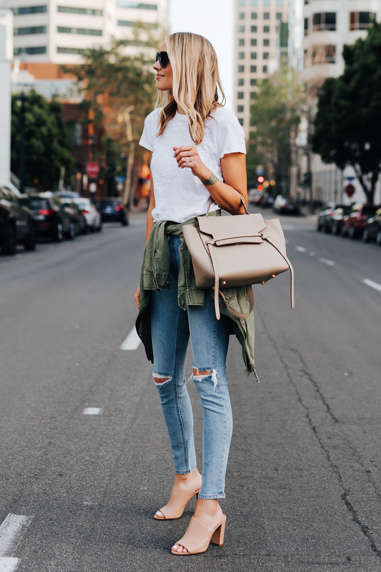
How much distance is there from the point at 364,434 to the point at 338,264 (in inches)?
533

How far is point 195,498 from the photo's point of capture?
3.60 m

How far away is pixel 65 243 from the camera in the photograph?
25.0 metres

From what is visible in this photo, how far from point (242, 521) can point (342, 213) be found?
32.9 m

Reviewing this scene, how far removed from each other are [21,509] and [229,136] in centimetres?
196

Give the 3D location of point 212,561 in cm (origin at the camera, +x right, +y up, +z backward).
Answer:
(9, -110, -292)

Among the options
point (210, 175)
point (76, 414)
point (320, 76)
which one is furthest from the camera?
point (320, 76)

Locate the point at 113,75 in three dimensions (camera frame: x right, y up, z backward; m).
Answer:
(-6.33, 17.27, -59.88)

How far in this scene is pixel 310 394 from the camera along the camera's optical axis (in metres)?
5.71

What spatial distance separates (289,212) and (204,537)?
199 feet

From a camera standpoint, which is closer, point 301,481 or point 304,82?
point 301,481

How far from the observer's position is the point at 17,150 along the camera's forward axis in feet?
192

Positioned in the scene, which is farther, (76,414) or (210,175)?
(76,414)

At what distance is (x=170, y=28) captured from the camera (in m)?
66.4

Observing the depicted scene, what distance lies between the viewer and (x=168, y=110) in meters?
3.11

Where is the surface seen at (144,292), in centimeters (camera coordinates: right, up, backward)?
(-20, -3, -311)

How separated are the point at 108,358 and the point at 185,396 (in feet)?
12.0

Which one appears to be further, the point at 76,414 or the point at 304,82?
the point at 304,82

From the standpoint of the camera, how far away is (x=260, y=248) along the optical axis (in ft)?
9.46

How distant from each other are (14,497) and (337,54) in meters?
70.4

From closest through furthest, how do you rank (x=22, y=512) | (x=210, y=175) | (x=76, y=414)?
(x=210, y=175)
(x=22, y=512)
(x=76, y=414)

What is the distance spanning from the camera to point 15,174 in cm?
5544

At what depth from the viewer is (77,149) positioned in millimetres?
72938
